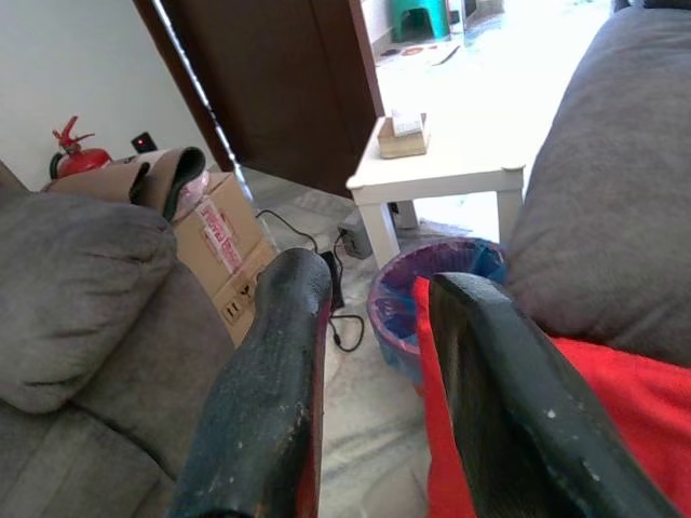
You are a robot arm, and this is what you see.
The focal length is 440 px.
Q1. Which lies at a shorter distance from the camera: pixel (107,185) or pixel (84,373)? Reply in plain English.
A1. Pixel (84,373), it seems.

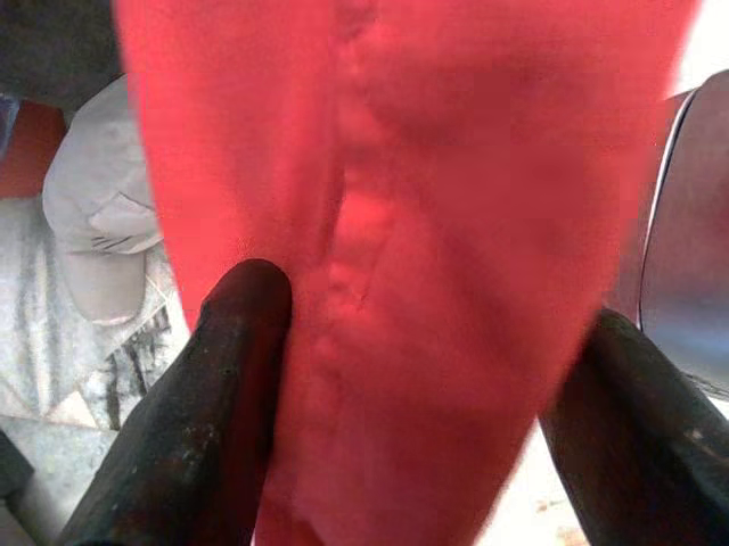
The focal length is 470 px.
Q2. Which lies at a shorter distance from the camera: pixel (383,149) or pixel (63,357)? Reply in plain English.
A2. Pixel (383,149), it seems.

